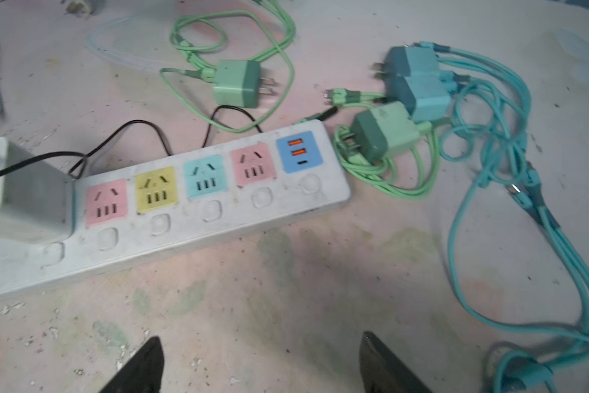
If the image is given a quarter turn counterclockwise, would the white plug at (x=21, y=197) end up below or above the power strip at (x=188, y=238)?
below
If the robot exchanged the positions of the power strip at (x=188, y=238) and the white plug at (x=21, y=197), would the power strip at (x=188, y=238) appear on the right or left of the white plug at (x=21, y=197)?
left
